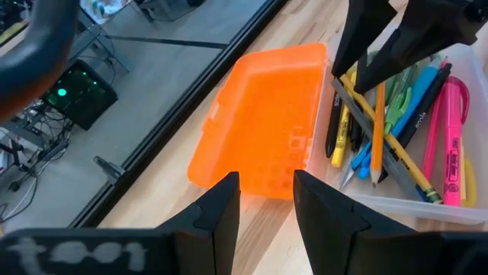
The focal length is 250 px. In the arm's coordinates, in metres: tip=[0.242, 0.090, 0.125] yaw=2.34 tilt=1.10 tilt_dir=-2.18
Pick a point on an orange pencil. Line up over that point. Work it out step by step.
Orange pencil: pixel (378, 125)
Spot straight below the gripper: (316, 263)
Gap right in the picture ≈ 0.080 m
Gap up in the picture ≈ 0.098 m
Picture right, in the arm's axes = (cos(yaw), sin(yaw)) = (cos(2.34), sin(2.34)) = (-0.696, 0.718)
Picture up, in the arm's axes = (-sin(yaw), cos(yaw)) = (-0.718, -0.696)
Move = gap right × picture right + gap up × picture up = 0.080 × (-0.696, 0.718) + 0.098 × (-0.718, -0.696) = (-0.126, -0.011) m
Target = tip + move = (0.242, 0.090) + (-0.126, -0.011) = (0.116, 0.079) m
Distance to move = √((-0.126)² + (-0.011)²) = 0.126 m
Lined up to begin with (within 0.02 m)? 0.126 ≥ 0.02, so no
